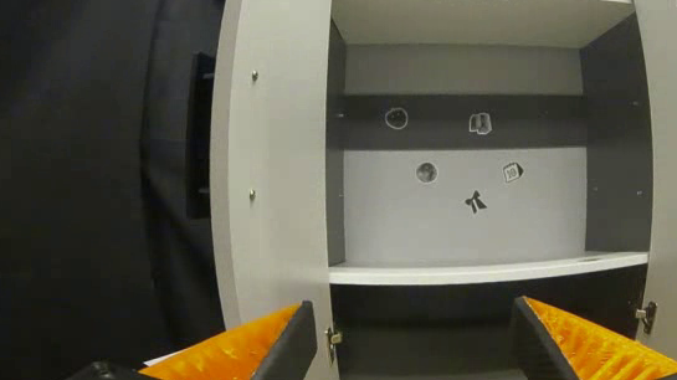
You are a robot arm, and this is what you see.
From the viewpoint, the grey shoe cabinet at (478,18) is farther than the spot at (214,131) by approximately 30.6 cm.
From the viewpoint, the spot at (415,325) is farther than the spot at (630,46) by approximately 26.1 cm.
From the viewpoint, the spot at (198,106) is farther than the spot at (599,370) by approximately 18.7 cm.
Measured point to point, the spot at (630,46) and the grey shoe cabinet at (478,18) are 24.9 cm apart.
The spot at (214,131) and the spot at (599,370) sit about 23.4 cm from each other.
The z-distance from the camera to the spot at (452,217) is 72.2 cm.
